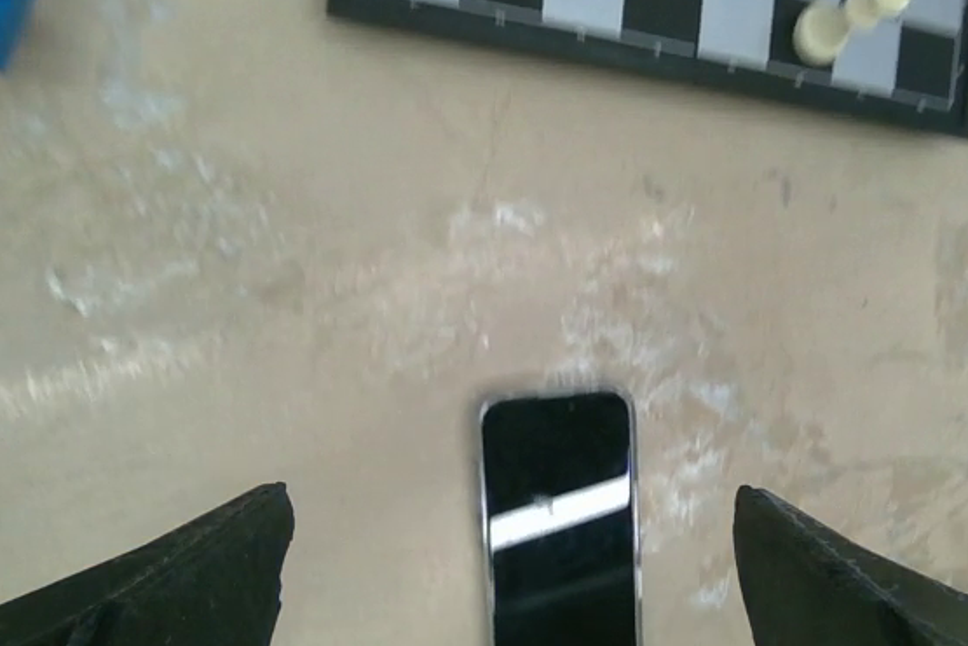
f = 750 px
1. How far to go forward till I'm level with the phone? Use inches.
Approximately 3.5 inches.
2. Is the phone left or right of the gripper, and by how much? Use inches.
I'd say 0.4 inches right.
